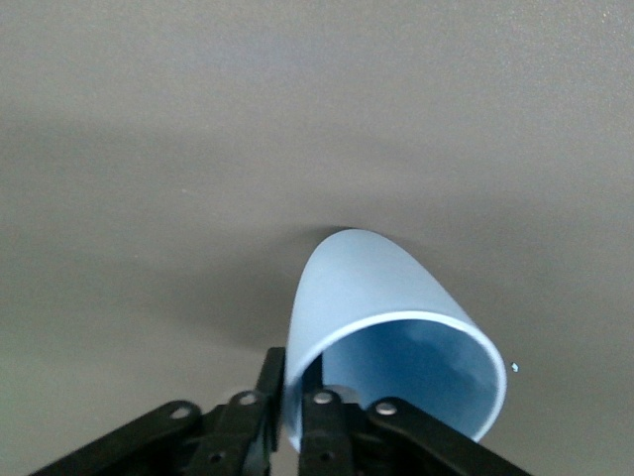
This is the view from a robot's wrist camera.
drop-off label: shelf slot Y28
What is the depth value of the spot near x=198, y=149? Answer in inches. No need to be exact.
8
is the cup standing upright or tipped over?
tipped over on its side
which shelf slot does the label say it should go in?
slot Y28
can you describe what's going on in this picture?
a pale blue cup is lying on a plain grey surface with its open end facing the camera. black gripper fingers reach in from the bottom, with one of them inside the cup's rim.
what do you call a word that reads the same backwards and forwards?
it's called a palindrome, like 'level'.
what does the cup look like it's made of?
it looks like it's made of smooth plastic.
